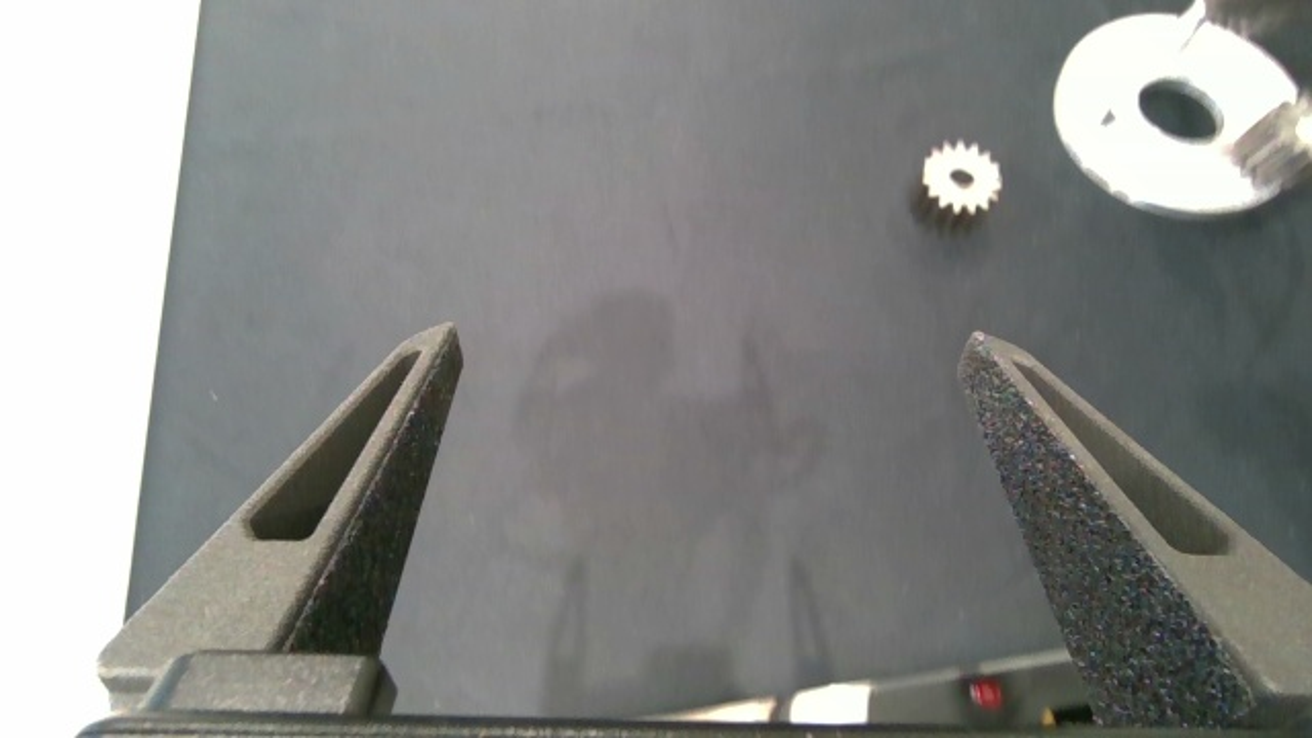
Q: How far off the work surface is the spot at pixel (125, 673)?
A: 26.5 centimetres
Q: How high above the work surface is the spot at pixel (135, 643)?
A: 26.4 centimetres
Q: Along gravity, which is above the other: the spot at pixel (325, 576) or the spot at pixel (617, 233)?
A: the spot at pixel (325, 576)
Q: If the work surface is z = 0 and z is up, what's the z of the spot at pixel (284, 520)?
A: 25.1 centimetres
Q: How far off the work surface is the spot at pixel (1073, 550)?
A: 23.8 centimetres
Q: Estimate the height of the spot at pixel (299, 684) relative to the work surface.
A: 26.8 centimetres
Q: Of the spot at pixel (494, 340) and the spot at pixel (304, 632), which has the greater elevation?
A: the spot at pixel (304, 632)
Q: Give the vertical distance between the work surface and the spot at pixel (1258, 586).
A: 25.5 centimetres
